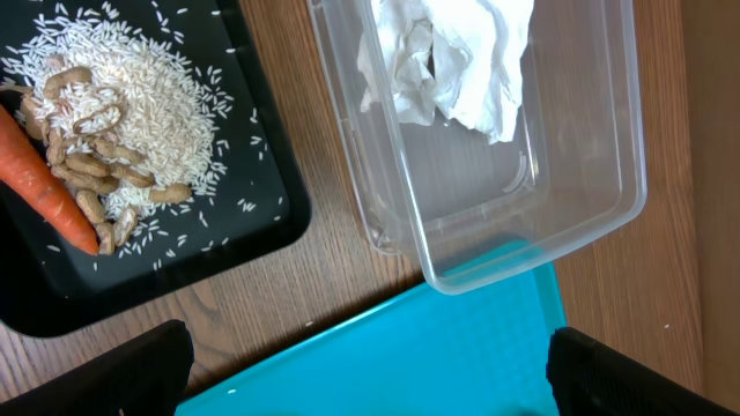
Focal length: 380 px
From the hand camera, give the teal tray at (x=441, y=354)'s vertical offset from the gripper centerline. Report lengths in inches. Digits only. Count down as positive.
Answer: +8.2
What's the approach-axis offset to the teal tray from the fingertips? Report lengths in inches. Digits only.
Answer: 7.4
From the jaws, how far left or right is the teal tray? Report lengths in inches. Digits only. Use signs: + is left.
Answer: -2.6
